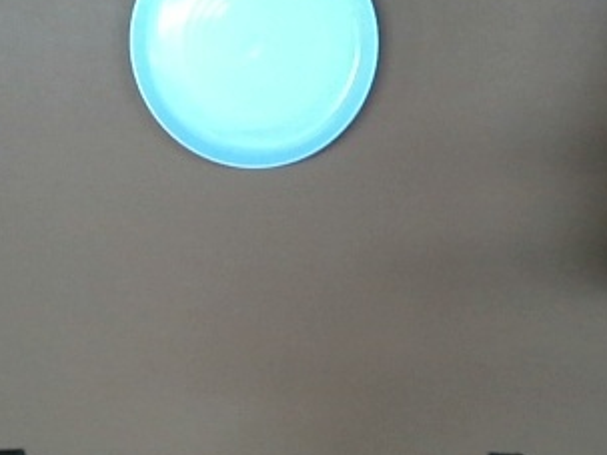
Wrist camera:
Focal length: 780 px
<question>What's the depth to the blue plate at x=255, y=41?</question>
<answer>Somewhere near 583 mm.</answer>
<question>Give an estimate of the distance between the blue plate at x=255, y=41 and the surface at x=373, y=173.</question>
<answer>They're about 137 mm apart.</answer>
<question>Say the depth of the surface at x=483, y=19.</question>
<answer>583 mm, roughly.</answer>
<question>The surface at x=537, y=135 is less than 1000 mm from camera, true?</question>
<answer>Yep.</answer>
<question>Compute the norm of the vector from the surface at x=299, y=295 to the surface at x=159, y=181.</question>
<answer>Around 146 mm.</answer>
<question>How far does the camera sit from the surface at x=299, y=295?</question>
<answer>Looks like 636 mm.</answer>
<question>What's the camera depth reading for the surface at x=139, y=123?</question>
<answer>607 mm or so.</answer>
